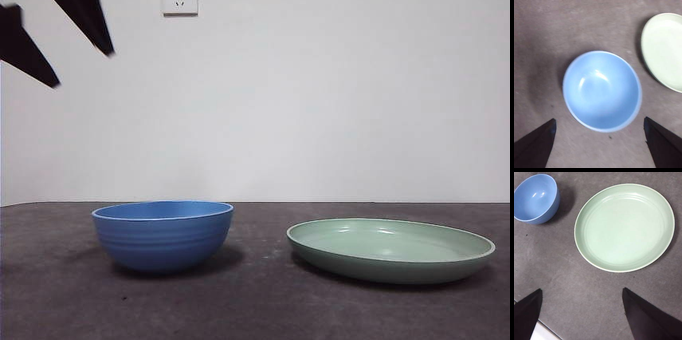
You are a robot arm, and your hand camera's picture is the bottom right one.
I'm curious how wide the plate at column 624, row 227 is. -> Maybe 20.1 centimetres.
